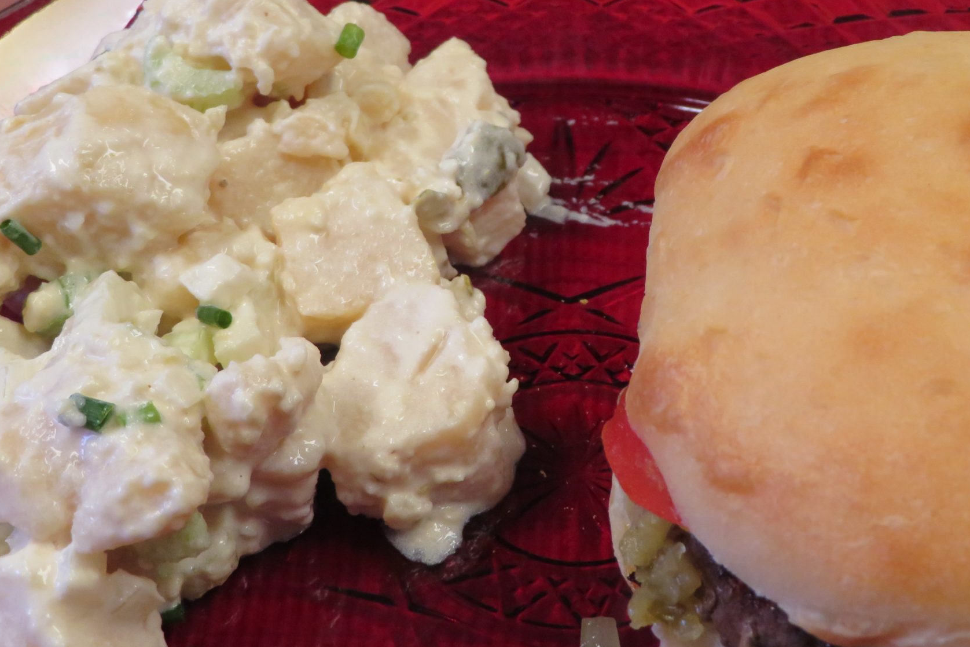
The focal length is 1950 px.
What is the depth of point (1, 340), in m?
0.26
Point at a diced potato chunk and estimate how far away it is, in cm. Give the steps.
Position in the image: (419, 417)
Opposite edges: (413, 284), (427, 563)
Size in pixels = √((427 − 413)² + (563 − 284)²) = 279 px
Real size ≈ 3.7 cm
Distance from the camera = focal length × real size ÷ size in pixels = 1950 × 3.7 ÷ 279 = 25.9 cm
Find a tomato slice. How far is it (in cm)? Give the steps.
Position in the image: (635, 465)
Opposite edges: (610, 417), (680, 526)
Size in pixels = √((680 − 610)² + (526 − 417)²) = 130 px
Real size ≈ 1.6 cm
Distance from the camera = focal length × real size ÷ size in pixels = 1950 × 1.6 ÷ 130 = 24.0 cm
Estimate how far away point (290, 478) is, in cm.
25.0
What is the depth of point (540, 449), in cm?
27.3
